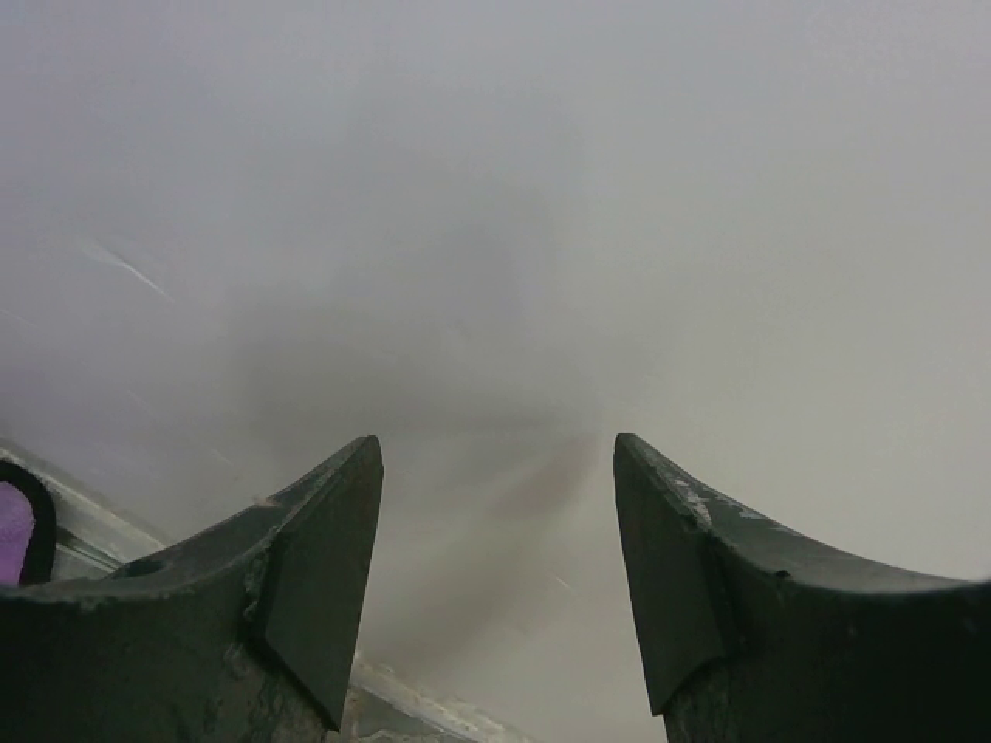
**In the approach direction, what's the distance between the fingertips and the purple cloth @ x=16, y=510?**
1.9 centimetres

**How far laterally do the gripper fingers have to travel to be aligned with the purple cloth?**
17.3 centimetres left

